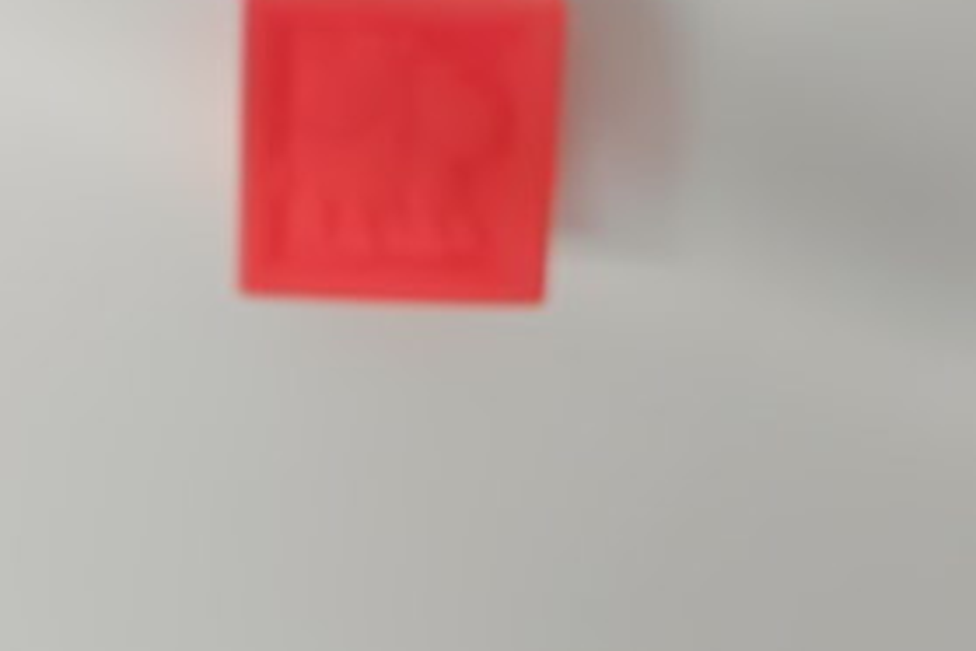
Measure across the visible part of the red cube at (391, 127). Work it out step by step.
True span ≈ 5.3 cm
Edges: (247, 121), (555, 135)
Apparent span = √((555 - 247)² + (135 - 121)²) = 308 px
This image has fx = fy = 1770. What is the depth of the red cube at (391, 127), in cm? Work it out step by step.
Depth = focal length · true span / apparent span = 1770 · 5.3 / 308 = 30.5 cm
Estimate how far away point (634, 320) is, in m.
0.363
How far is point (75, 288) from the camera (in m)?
0.362
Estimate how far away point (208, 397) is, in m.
0.368
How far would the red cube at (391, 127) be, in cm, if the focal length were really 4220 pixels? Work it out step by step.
Depth = focal length · true span / apparent span = 4220 · 5.3 / 308 = 72.6 cm
